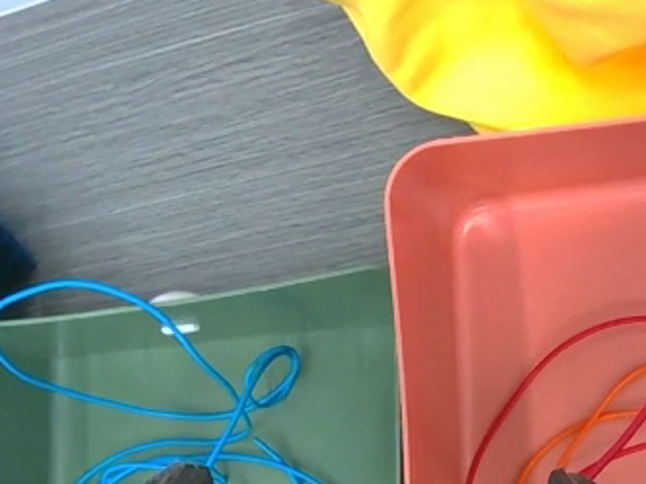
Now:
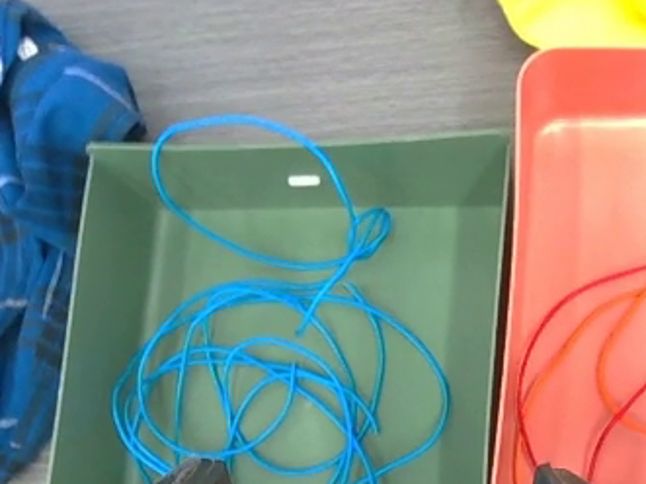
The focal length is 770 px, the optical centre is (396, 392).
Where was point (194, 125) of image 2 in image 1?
[83, 251]
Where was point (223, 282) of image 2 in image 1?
[128, 441]
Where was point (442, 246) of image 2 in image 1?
[366, 379]
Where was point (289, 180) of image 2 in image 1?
[164, 329]
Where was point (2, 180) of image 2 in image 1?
out of view
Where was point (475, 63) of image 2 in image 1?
[386, 131]
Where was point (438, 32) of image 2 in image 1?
[339, 97]
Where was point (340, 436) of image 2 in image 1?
out of view
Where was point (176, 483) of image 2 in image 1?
on the gripper
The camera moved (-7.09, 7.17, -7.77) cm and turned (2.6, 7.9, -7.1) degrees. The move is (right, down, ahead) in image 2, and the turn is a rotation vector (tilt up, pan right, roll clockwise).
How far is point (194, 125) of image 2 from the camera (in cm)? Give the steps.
Same point in image 1: (83, 251)
Lens distortion: small
With the camera's turn undone = (83, 251) rotated by (-2.6, -7.9, 7.1) degrees = (-26, 232)
Shift in x = -26 - 194 = -220 px
Pixels from centre = -26 - 396 = -422 px
Depth = (focal length * move right - pixels from centre * move ahead) / shift = (770 * (-7.09) - (-422) * (-7.77)) / (-220) = (-5459.3 - 3278.94) / (-220) = -8738.24 / (-220) = 39.7 cm
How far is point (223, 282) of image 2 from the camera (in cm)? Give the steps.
Same point in image 1: (128, 441)
Lens distortion: small
With the camera's turn undone = (128, 441) rotated by (-2.6, -7.9, 7.1) degrees = (-5, 438)
Shift in x = -5 - 223 = -228 px
Pixels from centre = -5 - 396 = -401 px
Depth = (focal length * move right - pixels from centre * move ahead) / shift = (770 * (-7.09) - (-401) * (-7.77)) / (-228) = (-5459.3 - 3115.77) / (-228) = -8575.07 / (-228) = 37.6 cm
